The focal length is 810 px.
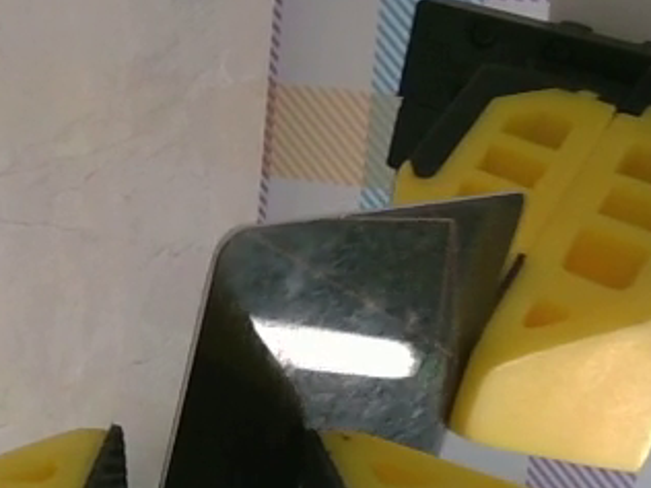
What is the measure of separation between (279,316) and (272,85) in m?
0.680

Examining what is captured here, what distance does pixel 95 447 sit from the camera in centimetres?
8.2

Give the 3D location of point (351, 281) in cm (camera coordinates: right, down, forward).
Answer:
(0.3, 0.4, 9.2)

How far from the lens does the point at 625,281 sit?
0.423 feet

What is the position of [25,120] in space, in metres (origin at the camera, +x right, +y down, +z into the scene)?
(-0.126, -0.052, 0.326)

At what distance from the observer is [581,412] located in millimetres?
124

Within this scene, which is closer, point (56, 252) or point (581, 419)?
point (581, 419)

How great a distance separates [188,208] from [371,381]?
447mm

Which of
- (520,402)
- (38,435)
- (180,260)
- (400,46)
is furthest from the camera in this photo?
(400,46)

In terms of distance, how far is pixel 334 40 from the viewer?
727 mm

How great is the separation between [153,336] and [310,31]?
348 millimetres

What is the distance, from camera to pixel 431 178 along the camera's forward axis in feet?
0.458

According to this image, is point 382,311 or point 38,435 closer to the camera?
point 382,311

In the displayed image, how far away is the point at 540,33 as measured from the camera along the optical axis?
0.560ft

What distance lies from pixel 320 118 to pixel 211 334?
675mm

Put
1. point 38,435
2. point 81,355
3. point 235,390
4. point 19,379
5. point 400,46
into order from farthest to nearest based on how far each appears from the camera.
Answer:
point 400,46 > point 81,355 > point 38,435 > point 19,379 > point 235,390

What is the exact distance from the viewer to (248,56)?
1.999ft

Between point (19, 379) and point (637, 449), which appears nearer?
point (637, 449)

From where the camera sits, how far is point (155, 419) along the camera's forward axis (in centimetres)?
53.8

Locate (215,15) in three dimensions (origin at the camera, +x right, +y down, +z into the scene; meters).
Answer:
(-0.073, -0.152, 0.525)

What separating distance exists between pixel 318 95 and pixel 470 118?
60.5 centimetres

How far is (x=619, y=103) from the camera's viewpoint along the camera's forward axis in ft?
0.507

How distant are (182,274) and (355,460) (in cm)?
47.2
